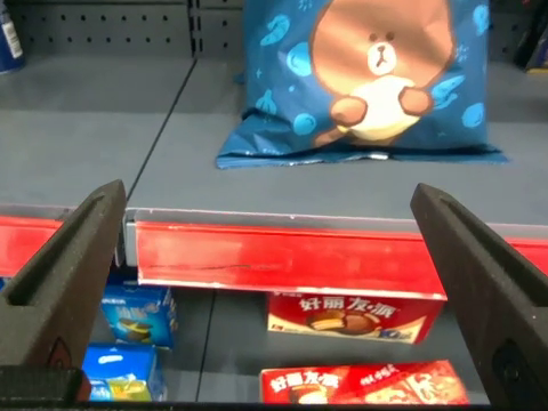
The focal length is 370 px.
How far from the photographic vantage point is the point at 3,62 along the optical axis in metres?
0.38

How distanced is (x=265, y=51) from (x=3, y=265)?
0.23m

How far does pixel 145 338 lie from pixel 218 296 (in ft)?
0.47

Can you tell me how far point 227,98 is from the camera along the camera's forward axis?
14.13 inches

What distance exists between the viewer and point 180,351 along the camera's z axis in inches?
23.06

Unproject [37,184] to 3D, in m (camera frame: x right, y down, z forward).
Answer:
(-0.164, -0.015, 0.245)

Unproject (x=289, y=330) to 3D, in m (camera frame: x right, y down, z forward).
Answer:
(0.025, 0.209, 0.625)

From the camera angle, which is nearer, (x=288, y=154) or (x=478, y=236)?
(x=478, y=236)

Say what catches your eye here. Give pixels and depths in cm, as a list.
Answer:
- blue bear-print bag (367, 80): 24.6 cm

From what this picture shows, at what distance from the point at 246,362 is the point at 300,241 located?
1.394ft

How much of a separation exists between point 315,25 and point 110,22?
0.992ft

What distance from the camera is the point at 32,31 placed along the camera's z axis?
423 millimetres

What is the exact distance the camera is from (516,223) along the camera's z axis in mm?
235

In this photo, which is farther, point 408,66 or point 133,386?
point 133,386

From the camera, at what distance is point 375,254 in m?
0.23

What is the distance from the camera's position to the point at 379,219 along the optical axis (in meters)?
0.23

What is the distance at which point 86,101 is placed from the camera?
1.131 ft

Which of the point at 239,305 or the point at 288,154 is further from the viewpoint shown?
the point at 239,305
